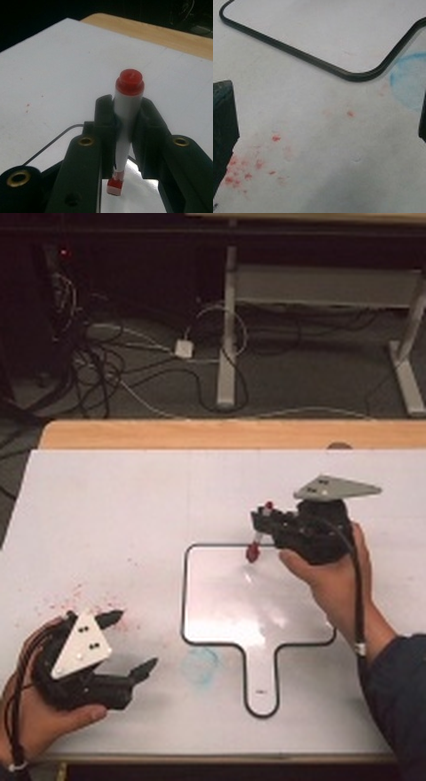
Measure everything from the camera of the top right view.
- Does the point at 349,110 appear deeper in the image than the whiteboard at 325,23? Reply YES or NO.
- NO
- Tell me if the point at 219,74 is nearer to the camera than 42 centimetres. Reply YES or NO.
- YES
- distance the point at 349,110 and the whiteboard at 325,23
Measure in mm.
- That's roughly 82 millimetres.
